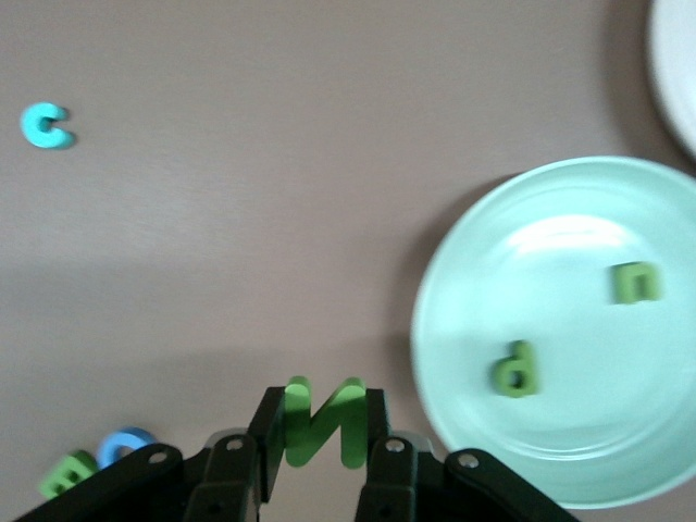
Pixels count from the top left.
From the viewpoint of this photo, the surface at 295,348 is 0.257 m away.
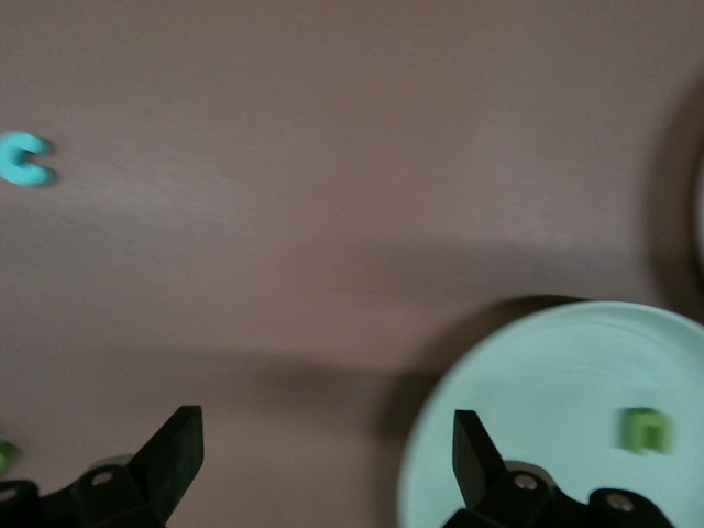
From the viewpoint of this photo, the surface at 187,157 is 0.216 m away.
